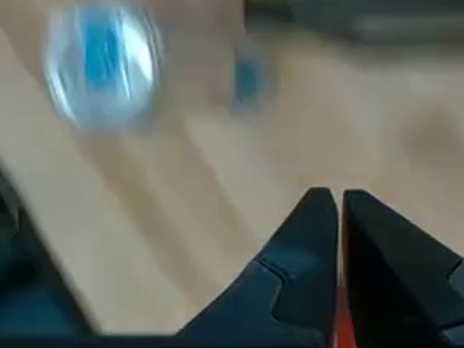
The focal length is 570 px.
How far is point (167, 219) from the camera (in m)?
0.367
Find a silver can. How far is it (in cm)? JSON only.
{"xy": [105, 37], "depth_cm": 21.8}
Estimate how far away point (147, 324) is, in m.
0.377
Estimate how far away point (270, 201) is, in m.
0.343
